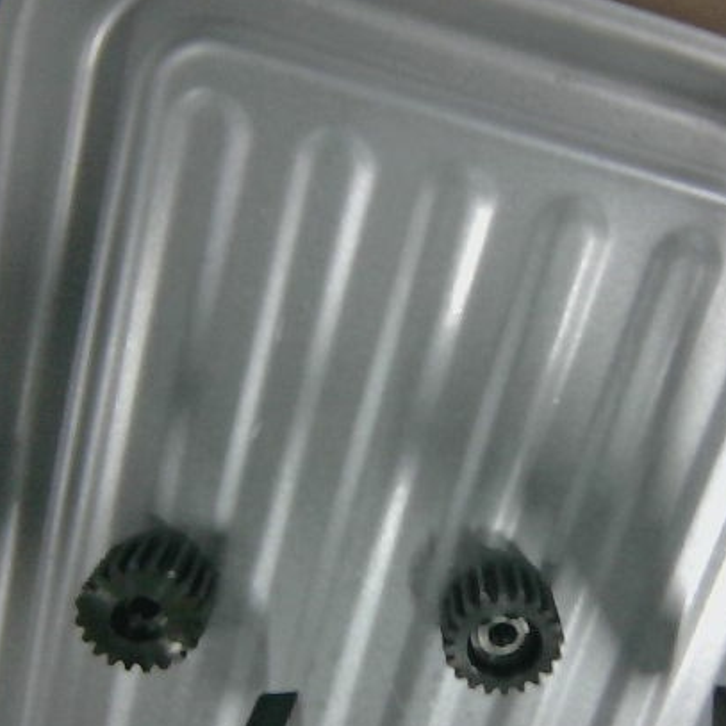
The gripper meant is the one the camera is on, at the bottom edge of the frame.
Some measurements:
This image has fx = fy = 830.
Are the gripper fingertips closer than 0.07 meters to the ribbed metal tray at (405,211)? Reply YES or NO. NO
